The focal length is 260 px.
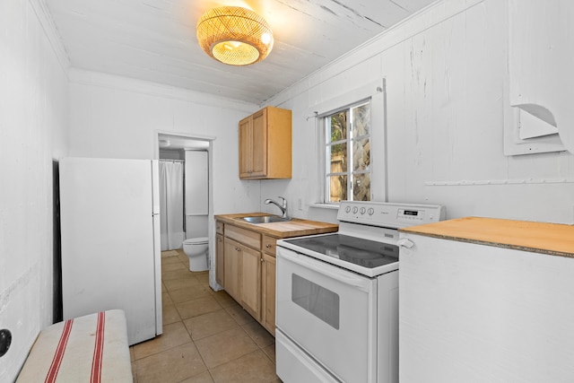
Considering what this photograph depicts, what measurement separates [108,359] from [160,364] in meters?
0.79

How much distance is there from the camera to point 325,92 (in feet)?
7.94

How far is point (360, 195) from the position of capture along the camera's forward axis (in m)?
2.18

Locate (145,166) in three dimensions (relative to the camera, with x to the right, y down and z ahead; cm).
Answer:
(-116, -21, 214)

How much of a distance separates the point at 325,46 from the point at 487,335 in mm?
2059

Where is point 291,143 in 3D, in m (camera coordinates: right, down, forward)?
(0.05, -0.53, 2.87)

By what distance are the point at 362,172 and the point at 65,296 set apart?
242 centimetres

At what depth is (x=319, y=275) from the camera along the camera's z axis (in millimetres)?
1368

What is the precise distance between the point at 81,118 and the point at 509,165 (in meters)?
3.31

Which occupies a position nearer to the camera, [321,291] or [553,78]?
[553,78]

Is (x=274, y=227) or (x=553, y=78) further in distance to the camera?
(x=274, y=227)

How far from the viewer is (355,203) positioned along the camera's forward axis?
196cm

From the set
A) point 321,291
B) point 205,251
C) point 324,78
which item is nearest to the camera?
point 321,291

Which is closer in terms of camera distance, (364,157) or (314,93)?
(364,157)

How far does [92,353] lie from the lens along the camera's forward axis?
49.9 inches

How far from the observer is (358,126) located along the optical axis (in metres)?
2.22

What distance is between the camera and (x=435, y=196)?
62.7 inches

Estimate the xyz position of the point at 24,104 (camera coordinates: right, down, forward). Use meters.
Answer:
(-1.31, -0.43, 1.29)

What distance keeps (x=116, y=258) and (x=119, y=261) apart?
0.03 m

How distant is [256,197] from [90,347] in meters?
2.36

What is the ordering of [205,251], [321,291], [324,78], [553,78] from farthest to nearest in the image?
[205,251] → [324,78] → [321,291] → [553,78]

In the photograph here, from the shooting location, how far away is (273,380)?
1706 mm

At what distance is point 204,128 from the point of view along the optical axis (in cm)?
311
